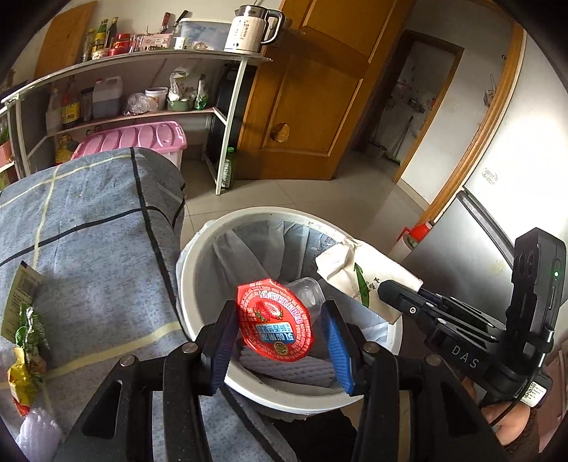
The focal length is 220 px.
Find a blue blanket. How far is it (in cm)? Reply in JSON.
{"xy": [99, 249], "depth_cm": 16.9}
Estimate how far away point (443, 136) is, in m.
1.56
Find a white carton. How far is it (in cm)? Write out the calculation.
Position in the image: (359, 274)
Opposite edges: (351, 297), (381, 253)
Apparent span = √((381 − 351)² + (297 − 253)²) = 53 px
Physical span ≈ 4.6 cm
Depth = focal length × physical span / apparent span = 220 × 4.6 / 53 = 19.1 cm
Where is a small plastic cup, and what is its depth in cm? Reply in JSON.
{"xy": [275, 322], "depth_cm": 10.4}
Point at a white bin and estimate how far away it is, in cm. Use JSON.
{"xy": [199, 284], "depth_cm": 18.7}
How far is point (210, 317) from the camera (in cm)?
19.9
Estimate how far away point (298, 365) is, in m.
0.23
